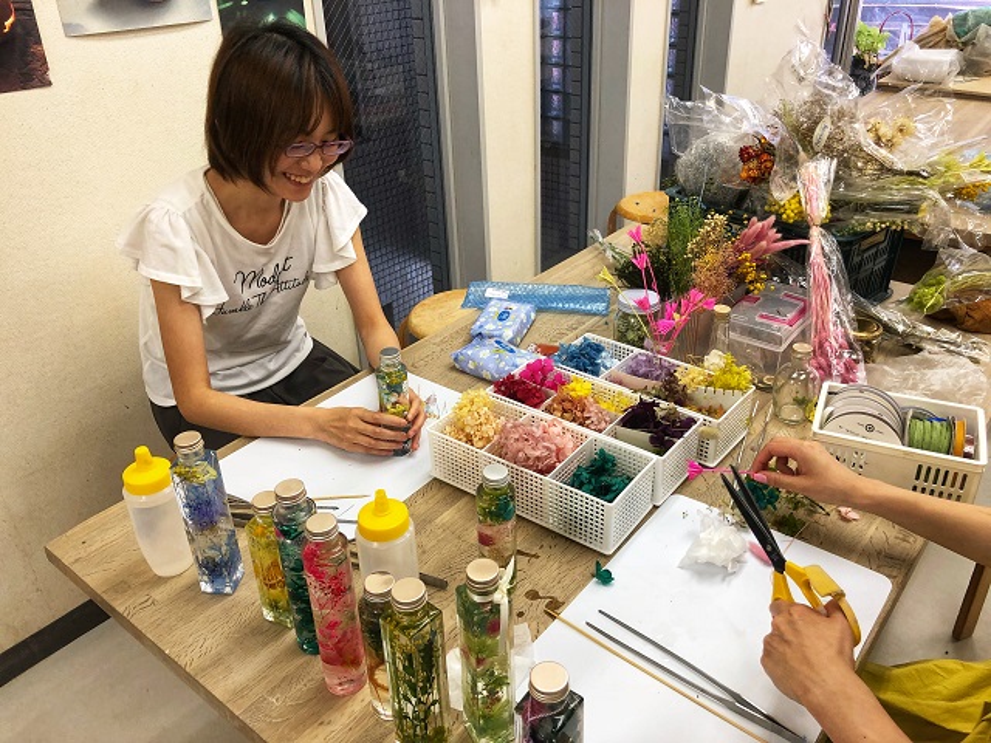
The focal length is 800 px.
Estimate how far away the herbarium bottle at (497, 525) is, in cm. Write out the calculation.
Edge pixels: (508, 471), (508, 584)
True span ≈ 13.5 cm
Span in the image = 584 − 471 = 113 px
Depth = focal length × true span / span in the image = 800 × 13.5 / 113 = 95.6 cm
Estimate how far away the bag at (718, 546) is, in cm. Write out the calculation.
Edge pixels: (679, 562), (746, 562)
True span ≈ 8.3 cm
Span in the image = 746 − 679 = 67 px
Depth = focal length × true span / span in the image = 800 × 8.3 / 67 = 99.1 cm
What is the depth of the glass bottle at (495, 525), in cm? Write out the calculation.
Edge pixels: (508, 470), (508, 582)
True span ≈ 13.3 cm
Span in the image = 582 − 470 = 112 px
Depth = focal length × true span / span in the image = 800 × 13.3 / 112 = 95.0 cm
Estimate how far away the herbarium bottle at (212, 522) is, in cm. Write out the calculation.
Edge pixels: (185, 432), (226, 595)
True span ≈ 19.7 cm
Span in the image = √((226 − 185)² + (595 − 432)²) = 168 px
Depth = focal length × true span / span in the image = 800 × 19.7 / 168 = 93.8 cm
